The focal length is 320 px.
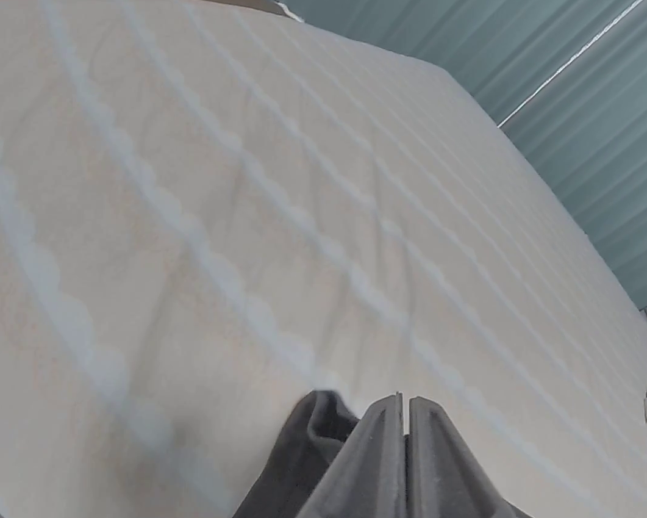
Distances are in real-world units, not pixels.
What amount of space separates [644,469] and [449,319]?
1.687 feet

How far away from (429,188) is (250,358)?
0.990ft

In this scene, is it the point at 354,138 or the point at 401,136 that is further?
the point at 401,136

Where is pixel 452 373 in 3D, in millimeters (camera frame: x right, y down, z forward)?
(96, 91, 223)

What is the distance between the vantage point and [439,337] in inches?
9.39

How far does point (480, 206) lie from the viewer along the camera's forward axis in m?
0.43

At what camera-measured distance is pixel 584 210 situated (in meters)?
1.11

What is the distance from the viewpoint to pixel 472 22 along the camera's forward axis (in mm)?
1073

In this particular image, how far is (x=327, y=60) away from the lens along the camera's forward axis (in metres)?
0.43

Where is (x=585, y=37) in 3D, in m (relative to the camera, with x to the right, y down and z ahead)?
(1.007, -0.922, 0.805)

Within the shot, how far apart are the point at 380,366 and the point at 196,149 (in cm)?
19.5

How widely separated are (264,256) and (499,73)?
4.740ft

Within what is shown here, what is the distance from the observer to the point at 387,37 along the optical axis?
1.35m

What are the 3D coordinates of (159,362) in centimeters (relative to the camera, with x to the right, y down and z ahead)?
(-7.7, 4.6, 14.0)

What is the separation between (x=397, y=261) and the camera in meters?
0.26

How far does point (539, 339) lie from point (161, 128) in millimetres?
435

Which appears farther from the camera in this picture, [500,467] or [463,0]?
[463,0]

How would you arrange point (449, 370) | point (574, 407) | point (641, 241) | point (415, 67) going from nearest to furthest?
1. point (449, 370)
2. point (574, 407)
3. point (415, 67)
4. point (641, 241)

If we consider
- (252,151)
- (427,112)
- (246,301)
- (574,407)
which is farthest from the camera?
(427,112)

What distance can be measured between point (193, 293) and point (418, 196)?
26.7cm

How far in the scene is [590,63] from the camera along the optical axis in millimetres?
841

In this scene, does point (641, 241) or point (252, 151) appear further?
point (641, 241)

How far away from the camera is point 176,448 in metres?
0.12
